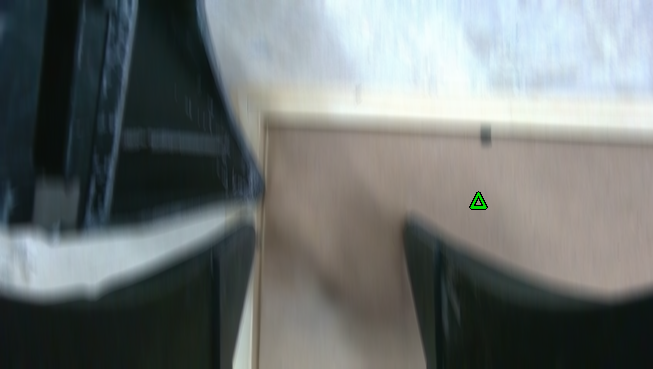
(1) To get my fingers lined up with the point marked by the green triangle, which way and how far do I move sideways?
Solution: 67 mm right
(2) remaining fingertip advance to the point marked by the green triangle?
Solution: about 8 mm
